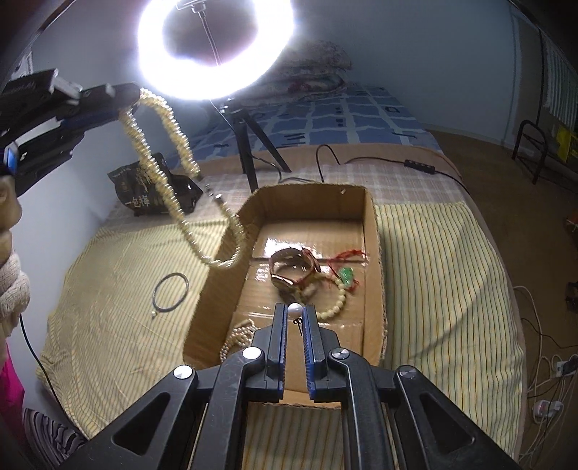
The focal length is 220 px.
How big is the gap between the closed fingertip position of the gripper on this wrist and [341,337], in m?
0.116

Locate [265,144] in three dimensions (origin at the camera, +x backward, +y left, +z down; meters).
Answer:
(-0.404, 0.051, -0.212)

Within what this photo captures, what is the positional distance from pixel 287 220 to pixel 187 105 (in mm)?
980

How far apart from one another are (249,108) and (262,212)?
3.058 ft

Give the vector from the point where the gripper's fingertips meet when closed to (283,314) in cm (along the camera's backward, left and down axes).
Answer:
(2.3, 0.5, -0.6)

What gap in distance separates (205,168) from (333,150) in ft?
1.144

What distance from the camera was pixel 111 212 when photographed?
54.8 cm

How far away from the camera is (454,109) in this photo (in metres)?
1.061

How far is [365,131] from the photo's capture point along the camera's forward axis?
577 mm

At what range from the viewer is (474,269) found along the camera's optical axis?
227 millimetres

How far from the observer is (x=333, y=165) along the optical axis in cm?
44.2

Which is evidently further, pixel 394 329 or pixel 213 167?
pixel 213 167

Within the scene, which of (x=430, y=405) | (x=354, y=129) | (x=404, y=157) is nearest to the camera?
(x=430, y=405)

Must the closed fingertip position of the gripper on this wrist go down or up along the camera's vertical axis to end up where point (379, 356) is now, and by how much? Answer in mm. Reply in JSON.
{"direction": "down", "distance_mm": 45}

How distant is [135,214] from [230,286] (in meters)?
0.445

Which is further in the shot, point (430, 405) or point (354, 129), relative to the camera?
point (354, 129)

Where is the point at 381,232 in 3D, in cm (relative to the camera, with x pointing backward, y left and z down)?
(-30.1, -13.0, -2.8)

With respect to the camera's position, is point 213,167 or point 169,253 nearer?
point 169,253

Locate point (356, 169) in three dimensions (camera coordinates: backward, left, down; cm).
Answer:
(-41.7, -13.3, -16.6)

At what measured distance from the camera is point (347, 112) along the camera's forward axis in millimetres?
725

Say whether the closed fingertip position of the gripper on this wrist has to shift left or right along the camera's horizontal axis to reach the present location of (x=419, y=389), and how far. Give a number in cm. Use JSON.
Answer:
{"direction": "right", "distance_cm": 3.8}

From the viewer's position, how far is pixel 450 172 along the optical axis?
0.378 meters

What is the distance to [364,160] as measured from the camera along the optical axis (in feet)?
1.438

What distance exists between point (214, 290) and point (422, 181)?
15.97 inches

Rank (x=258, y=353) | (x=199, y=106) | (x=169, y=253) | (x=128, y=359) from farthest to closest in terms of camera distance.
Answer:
(x=199, y=106) > (x=169, y=253) > (x=128, y=359) > (x=258, y=353)

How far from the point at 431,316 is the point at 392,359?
6.9cm

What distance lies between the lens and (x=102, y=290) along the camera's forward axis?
0.337m
